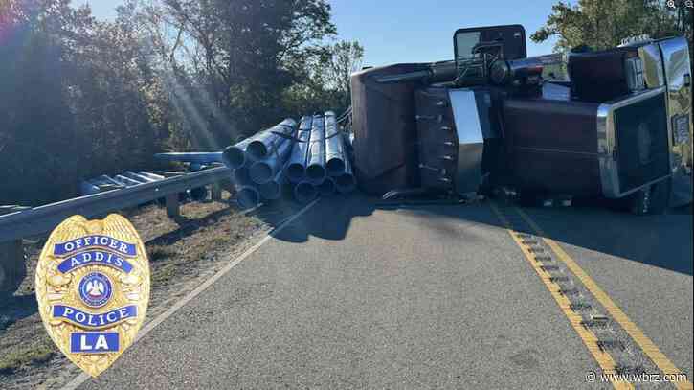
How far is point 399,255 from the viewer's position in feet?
24.4

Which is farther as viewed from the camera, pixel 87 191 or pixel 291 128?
pixel 291 128

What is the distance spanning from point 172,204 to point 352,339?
7.04 m

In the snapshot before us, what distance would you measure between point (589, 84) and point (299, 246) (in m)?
4.85

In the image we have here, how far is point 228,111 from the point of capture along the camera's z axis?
107 ft

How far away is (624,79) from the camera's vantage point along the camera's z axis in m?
8.03

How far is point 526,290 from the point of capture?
5742mm

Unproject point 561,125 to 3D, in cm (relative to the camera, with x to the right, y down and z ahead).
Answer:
(315, -102, 884)

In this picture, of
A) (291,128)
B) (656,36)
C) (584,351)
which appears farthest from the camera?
(291,128)

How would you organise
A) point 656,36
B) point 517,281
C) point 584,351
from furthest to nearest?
point 656,36 > point 517,281 > point 584,351

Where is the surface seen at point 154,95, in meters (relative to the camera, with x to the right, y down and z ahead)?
(-9.56, -4.94, 29.92)

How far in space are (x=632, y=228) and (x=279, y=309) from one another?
5.09 m

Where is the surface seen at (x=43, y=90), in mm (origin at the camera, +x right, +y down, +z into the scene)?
(-6726, -2313, 13352)

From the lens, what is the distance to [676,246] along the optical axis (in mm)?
4898

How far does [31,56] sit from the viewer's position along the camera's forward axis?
43.0 ft

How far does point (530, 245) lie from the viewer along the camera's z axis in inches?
300

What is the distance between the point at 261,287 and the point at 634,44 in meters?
5.80

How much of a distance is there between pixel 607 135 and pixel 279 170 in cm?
656

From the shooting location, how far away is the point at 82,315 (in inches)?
151

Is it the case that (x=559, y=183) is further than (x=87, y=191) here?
No

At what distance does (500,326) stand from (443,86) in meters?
7.15

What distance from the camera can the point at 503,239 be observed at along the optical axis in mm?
8117

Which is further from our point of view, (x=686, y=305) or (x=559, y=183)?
(x=559, y=183)
